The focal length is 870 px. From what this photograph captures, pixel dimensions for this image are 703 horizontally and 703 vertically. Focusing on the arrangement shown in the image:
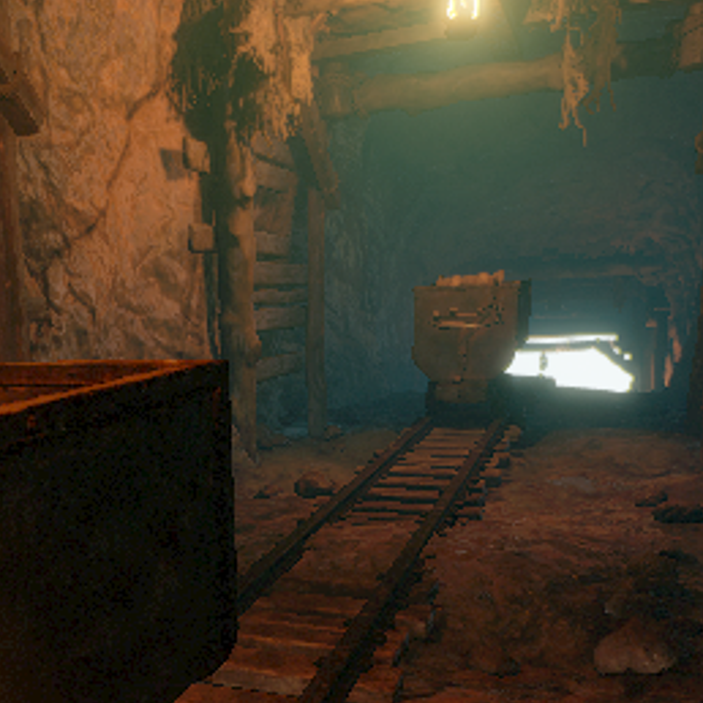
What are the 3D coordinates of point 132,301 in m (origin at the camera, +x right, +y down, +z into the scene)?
(-1.96, -0.42, 7.77)

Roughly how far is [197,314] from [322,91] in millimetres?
3657

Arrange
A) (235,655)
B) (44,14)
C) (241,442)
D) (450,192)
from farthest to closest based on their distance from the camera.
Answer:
(450,192)
(241,442)
(44,14)
(235,655)

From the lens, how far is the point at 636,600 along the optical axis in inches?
179

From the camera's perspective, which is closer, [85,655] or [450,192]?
[85,655]

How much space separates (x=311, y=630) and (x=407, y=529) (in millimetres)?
1686

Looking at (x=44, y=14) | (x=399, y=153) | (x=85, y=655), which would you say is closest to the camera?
(x=85, y=655)

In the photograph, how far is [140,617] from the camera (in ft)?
5.01

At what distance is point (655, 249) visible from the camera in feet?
61.3

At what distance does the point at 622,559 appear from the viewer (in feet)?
18.1

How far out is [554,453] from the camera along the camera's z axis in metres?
9.55

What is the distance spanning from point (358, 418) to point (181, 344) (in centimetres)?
485

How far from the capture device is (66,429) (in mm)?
1289

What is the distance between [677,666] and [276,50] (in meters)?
6.24

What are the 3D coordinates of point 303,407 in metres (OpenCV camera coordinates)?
(-0.73, 0.86, 12.81)

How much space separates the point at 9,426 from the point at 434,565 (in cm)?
411

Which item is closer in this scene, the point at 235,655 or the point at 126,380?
the point at 126,380

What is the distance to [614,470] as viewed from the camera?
869 cm

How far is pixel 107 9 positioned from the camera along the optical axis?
7.29 metres

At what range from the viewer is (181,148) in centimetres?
840

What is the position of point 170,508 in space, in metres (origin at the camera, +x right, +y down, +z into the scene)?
(-0.36, 0.31, 1.67)

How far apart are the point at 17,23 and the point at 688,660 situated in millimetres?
5641
